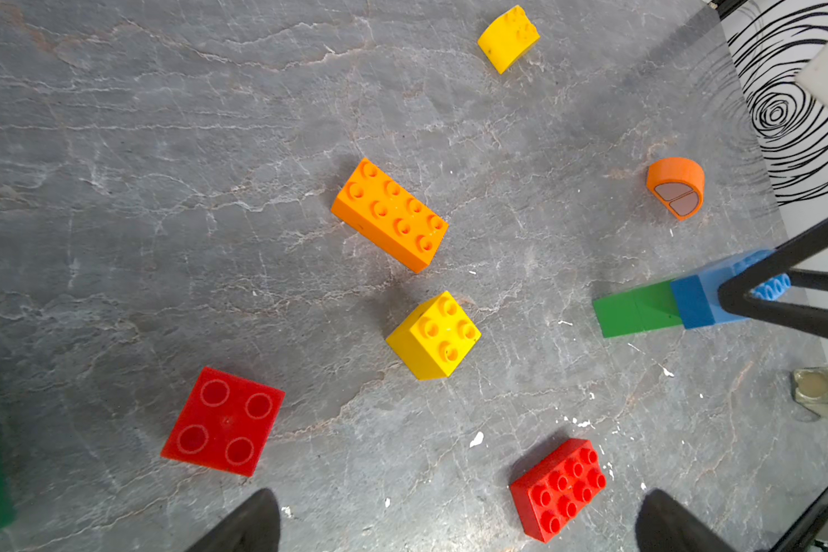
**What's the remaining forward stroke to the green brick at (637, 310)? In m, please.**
Still 0.186 m.

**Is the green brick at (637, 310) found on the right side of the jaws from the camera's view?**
Yep

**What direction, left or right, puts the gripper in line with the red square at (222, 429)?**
I'd say left.

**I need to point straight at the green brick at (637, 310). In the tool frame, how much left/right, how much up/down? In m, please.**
Move the gripper 0.135 m right and 0.053 m down.

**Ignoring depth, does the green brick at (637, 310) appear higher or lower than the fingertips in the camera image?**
The green brick at (637, 310) is higher in the camera image.

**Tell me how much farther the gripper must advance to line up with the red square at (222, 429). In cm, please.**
The red square at (222, 429) is 4.1 cm ahead.

